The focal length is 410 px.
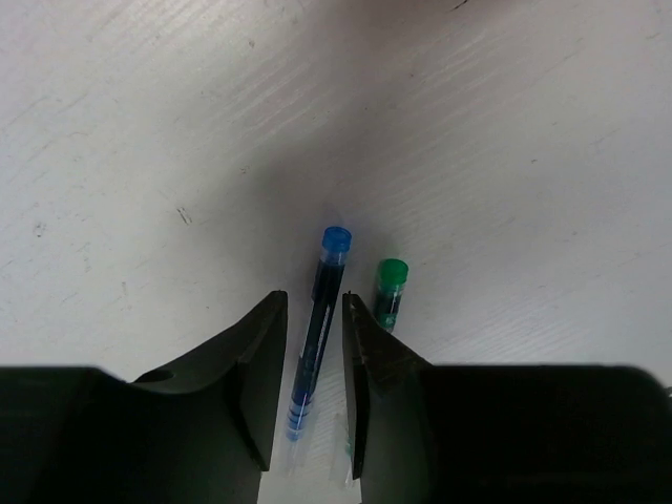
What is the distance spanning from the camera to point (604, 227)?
14.8 cm

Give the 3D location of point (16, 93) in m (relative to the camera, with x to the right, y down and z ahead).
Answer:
(-0.086, -0.045, 0.113)

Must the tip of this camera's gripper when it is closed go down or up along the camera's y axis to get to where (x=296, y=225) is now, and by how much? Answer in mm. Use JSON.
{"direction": "up", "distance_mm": 27}

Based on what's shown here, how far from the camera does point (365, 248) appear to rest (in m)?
0.147

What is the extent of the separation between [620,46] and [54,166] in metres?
0.169

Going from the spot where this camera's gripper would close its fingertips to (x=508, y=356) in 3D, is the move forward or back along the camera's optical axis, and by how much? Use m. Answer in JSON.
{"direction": "forward", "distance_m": 0.033}

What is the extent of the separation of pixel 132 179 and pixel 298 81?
60mm

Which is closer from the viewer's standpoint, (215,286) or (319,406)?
(215,286)

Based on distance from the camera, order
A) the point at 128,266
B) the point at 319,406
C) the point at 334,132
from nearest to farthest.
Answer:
the point at 334,132 → the point at 128,266 → the point at 319,406

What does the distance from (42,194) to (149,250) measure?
3.6 centimetres

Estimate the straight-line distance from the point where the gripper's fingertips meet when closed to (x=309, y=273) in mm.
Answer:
11

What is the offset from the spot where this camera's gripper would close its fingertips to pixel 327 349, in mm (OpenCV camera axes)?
(5, 22, 24)

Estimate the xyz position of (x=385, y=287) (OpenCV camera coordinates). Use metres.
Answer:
(0.021, 0.011, 0.150)

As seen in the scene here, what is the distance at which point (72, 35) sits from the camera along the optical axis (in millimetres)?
106

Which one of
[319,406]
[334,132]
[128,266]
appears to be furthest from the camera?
[319,406]

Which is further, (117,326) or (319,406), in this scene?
(319,406)

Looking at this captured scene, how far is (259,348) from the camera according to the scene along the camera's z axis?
0.322ft

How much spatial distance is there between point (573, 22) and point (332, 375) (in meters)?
0.151

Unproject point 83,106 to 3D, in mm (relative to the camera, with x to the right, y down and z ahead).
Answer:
(-69, -42, 116)

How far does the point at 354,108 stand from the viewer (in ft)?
0.395

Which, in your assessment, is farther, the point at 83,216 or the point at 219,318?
the point at 219,318

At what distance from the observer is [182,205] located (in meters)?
0.134

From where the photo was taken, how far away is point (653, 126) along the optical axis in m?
0.128

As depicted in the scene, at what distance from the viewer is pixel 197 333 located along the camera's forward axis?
16.5 centimetres

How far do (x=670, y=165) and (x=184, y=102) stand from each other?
0.514 ft

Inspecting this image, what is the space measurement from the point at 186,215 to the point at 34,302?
0.236ft

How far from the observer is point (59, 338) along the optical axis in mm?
162
